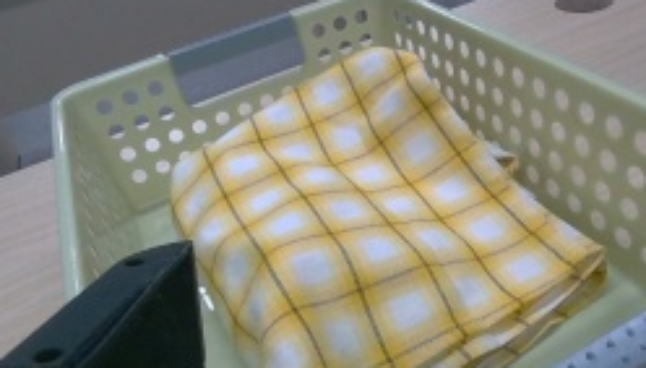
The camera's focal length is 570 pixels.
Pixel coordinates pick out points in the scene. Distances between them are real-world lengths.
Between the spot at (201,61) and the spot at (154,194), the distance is 87 millimeters.
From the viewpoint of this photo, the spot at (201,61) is 347 millimeters away.
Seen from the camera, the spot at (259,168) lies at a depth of 282 millimeters.
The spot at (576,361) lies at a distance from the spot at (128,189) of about 297 millimeters.
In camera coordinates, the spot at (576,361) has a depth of 121 millimeters.
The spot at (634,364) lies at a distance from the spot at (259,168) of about 198 millimeters.
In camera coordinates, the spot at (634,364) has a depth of 118 millimeters.
